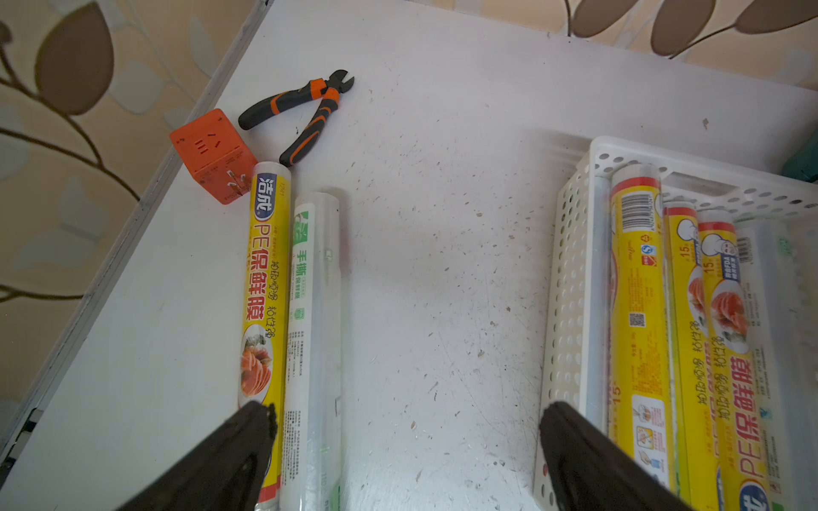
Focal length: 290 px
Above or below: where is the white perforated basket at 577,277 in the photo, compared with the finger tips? above
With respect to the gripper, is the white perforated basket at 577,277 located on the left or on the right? right
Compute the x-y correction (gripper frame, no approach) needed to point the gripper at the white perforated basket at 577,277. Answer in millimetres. right by 157 / down by 49
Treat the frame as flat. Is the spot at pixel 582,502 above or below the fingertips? below
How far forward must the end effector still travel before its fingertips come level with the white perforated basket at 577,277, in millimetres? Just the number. 163
